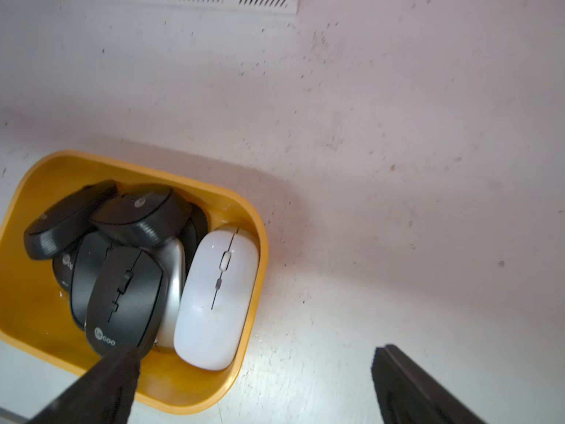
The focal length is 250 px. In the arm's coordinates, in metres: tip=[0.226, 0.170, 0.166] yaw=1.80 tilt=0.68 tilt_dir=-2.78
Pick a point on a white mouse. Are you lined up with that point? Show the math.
White mouse: pixel (217, 294)
Going straight down, the gripper lands at: (279, 308)
Gap right in the image: about -0.050 m
Gap up in the image: about 0.015 m
Image right, in the arm's axes = (cos(yaw), sin(yaw)) = (cos(1.80), sin(1.80)) = (-0.227, 0.974)
Image up, in the arm's axes = (-sin(yaw), cos(yaw)) = (-0.974, -0.227)
Move = gap right * image right + gap up * image up = -0.050 * (-0.227, 0.974) + 0.015 * (-0.974, -0.227) = (-0.003, -0.052) m
Goal = tip + move = (0.226, 0.170) + (-0.003, -0.052) = (0.223, 0.118) m
Distance to move = sqrt((-0.003)^2 + (-0.052)^2) = 0.052 m
Lined up (within 0.02 m)? 0.052 >= 0.02, so no
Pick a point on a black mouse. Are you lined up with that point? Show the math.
Black mouse: pixel (129, 294)
Going straight down, the gripper lands at: (279, 308)
Gap right in the image: about -0.125 m
Gap up in the image: about 0.014 m
Image right, in the arm's axes = (cos(yaw), sin(yaw)) = (cos(1.80), sin(1.80)) = (-0.227, 0.974)
Image up, in the arm's axes = (-sin(yaw), cos(yaw)) = (-0.974, -0.227)
Move = gap right * image right + gap up * image up = -0.125 * (-0.227, 0.974) + 0.014 * (-0.974, -0.227) = (0.015, -0.125) m
Goal = tip + move = (0.226, 0.170) + (0.015, -0.125) = (0.241, 0.045) m
Distance to move = sqrt(0.015^2 + (-0.125)^2) = 0.126 m
Lined up (within 0.02 m)? 0.126 >= 0.02, so no
